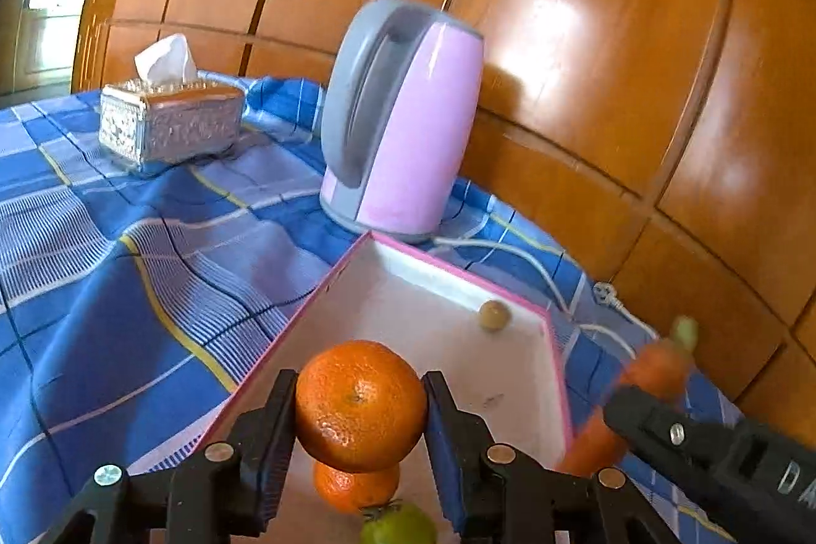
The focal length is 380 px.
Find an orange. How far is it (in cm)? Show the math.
Position in the image: (357, 397)
Opposite edges: (295, 406), (425, 406)
Apparent size = 425 - 295 = 130 px
True size: about 3.7 cm
Distance from the camera = focal length * true size / apparent size = 380 * 3.7 / 130 = 10.8 cm
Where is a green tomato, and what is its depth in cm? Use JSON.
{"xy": [399, 534], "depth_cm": 13.1}
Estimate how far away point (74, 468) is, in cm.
12.1
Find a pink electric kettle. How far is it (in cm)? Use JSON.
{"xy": [399, 110], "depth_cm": 32.6}
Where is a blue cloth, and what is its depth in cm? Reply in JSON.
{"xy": [110, 302], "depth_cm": 19.6}
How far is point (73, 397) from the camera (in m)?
0.143
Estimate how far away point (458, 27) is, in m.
0.288
